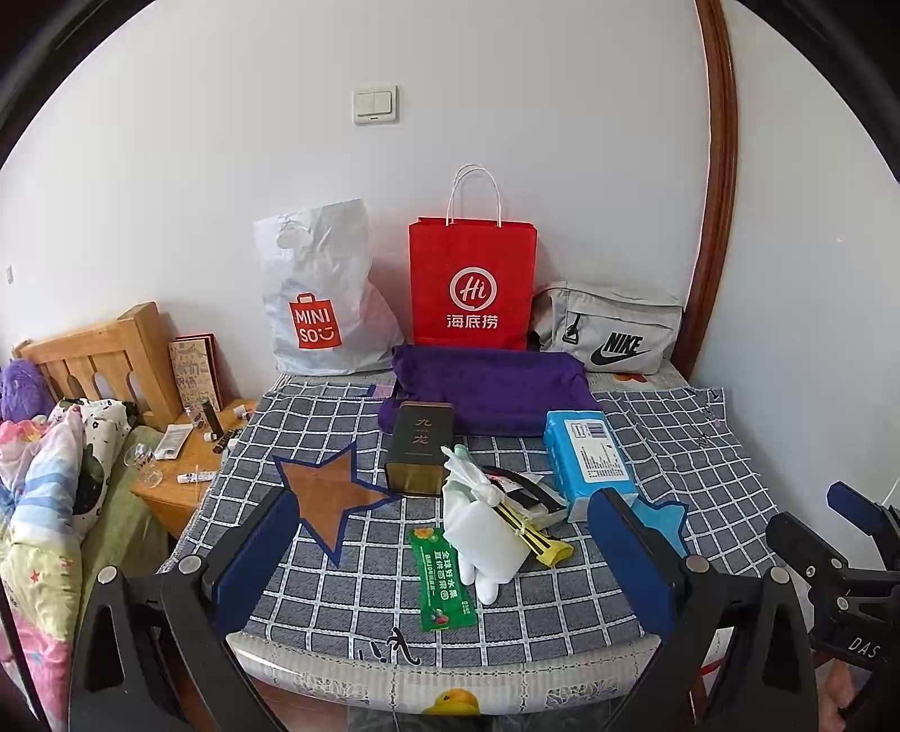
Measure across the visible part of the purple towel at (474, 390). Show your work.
True size ~ 34.2 cm
Edges: (395, 388), (590, 395)
Size in the image = sqrt((590 - 395)**2 + (395 - 388)**2) = 195 px
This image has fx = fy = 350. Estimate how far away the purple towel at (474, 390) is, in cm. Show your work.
Depth = focal length * true size / size in the image = 350 * 34.2 / 195 = 61.4 cm
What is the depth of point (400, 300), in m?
0.746
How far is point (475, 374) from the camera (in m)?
0.657
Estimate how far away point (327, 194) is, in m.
0.605
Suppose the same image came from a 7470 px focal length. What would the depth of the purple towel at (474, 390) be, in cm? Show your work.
Depth = focal length * true size / size in the image = 7470 * 34.2 / 195 = 1310.1 cm
